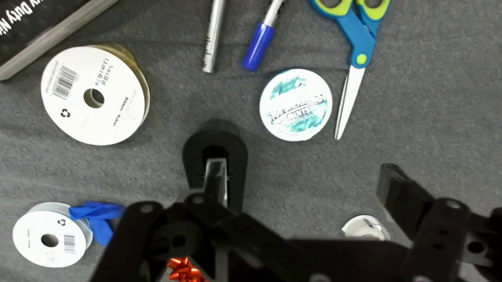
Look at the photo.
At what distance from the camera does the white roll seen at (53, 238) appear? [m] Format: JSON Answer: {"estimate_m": 0.351}
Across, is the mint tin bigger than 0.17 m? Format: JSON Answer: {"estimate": false}
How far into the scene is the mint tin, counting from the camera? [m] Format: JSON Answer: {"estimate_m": 0.304}
